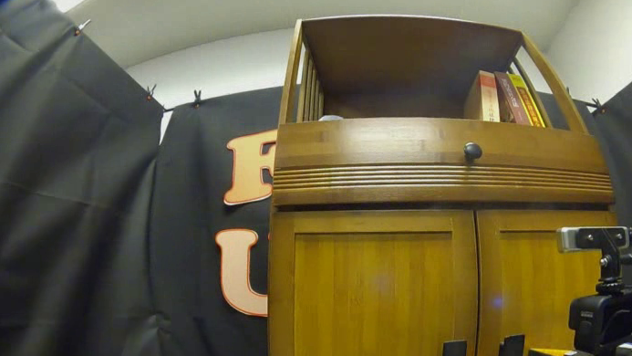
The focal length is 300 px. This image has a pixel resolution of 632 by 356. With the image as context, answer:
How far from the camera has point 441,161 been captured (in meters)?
0.387

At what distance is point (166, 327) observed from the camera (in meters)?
0.806

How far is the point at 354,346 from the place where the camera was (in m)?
0.309

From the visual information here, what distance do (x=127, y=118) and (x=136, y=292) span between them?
0.748m

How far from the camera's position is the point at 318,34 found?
2.371 ft

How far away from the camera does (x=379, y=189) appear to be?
383mm

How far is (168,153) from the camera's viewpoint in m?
1.134

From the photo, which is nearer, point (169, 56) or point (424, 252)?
point (424, 252)

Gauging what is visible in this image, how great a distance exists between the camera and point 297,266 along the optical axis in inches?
14.31

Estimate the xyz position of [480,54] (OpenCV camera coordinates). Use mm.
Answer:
(447, -432, 674)

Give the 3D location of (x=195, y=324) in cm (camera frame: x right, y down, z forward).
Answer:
(-45.5, 57.9, 87.3)

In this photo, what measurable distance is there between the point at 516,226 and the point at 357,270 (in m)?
0.236

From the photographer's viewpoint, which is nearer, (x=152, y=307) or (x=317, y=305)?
(x=317, y=305)

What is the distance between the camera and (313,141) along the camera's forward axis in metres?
0.444

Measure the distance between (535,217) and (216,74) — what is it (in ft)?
7.607

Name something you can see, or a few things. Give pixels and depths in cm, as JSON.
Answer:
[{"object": "shoe cabinet", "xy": [441, 307], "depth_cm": 31.0}]

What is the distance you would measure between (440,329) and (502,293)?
0.338 ft
